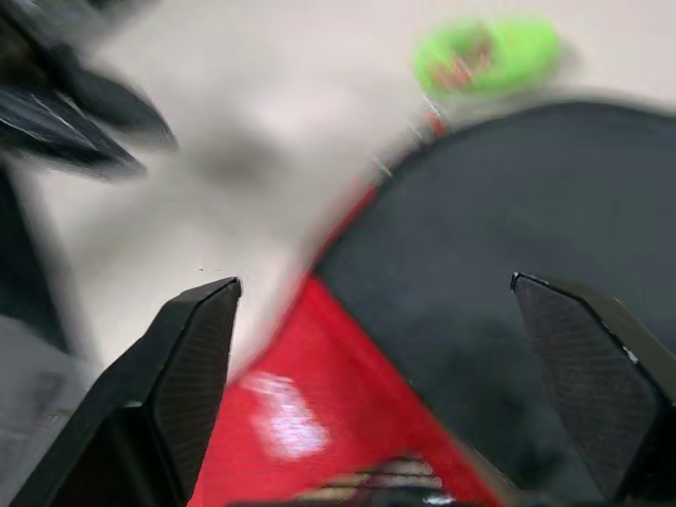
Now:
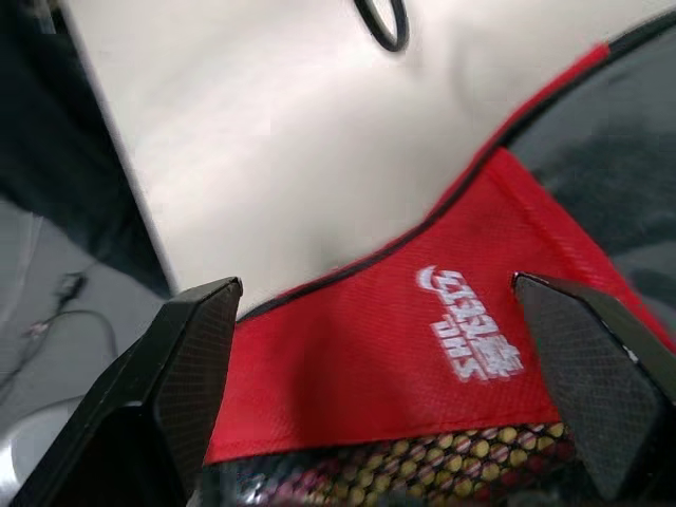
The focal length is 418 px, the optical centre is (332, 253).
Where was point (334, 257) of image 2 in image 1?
hidden
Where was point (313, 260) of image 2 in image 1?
hidden
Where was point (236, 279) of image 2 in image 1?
on the gripper
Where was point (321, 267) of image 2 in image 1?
hidden
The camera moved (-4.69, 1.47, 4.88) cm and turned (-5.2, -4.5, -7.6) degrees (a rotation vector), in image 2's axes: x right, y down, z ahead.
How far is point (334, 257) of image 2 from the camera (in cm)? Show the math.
Same point in image 1: hidden, so can't triangulate
Depth by eye ~ 15.1 cm
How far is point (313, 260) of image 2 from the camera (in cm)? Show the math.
Same point in image 1: hidden, so can't triangulate
Depth by eye ~ 15.4 cm
